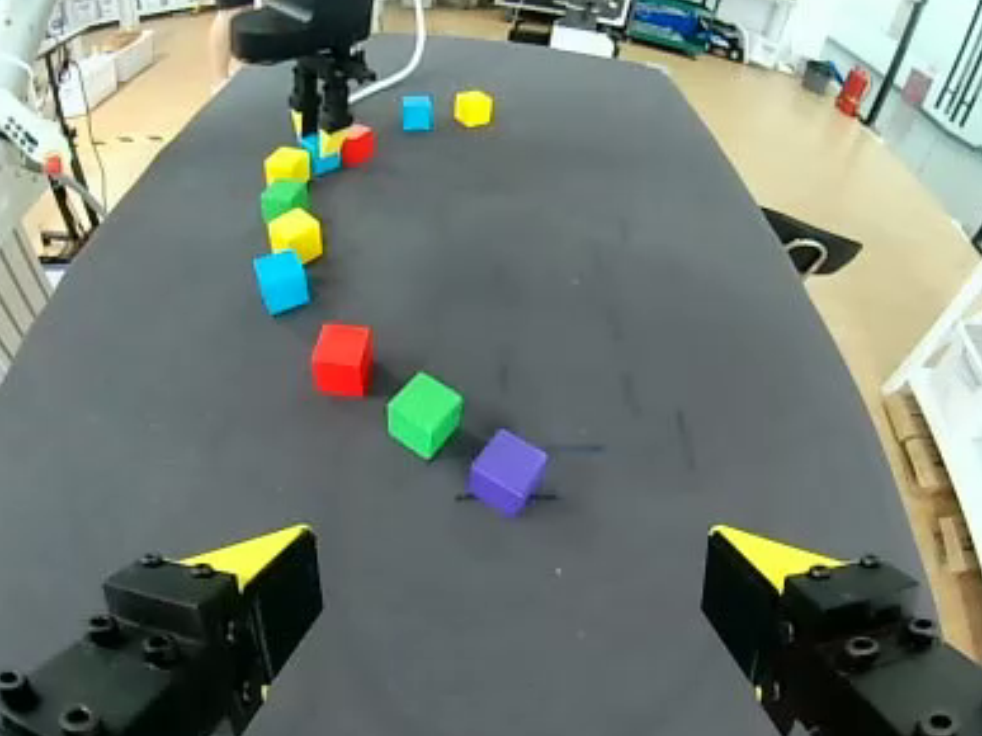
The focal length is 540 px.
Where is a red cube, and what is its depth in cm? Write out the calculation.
Position in the image: (343, 359)
Opposite edges: (342, 326), (342, 397)
Apparent size = 397 - 326 = 71 px
Physical size ≈ 4.2 cm
Distance = focal length × physical size / apparent size = 540 × 4.2 / 71 = 31.9 cm
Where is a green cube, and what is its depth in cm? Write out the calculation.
Position in the image: (427, 409)
Opposite edges: (403, 445), (443, 386)
Apparent size = √((443 - 403)² + (445 - 386)²) = 71 px
Physical size ≈ 4.0 cm
Distance = focal length × physical size / apparent size = 540 × 4.0 / 71 = 30.4 cm
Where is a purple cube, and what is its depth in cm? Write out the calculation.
Position in the image: (506, 473)
Opposite edges: (489, 503), (525, 441)
Apparent size = √((525 - 489)² + (503 - 441)²) = 72 px
Physical size ≈ 3.8 cm
Distance = focal length × physical size / apparent size = 540 × 3.8 / 72 = 28.5 cm
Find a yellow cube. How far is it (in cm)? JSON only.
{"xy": [293, 232], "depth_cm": 36.2}
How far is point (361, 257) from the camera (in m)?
0.394
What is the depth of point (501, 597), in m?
0.247
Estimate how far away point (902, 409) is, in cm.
138.9
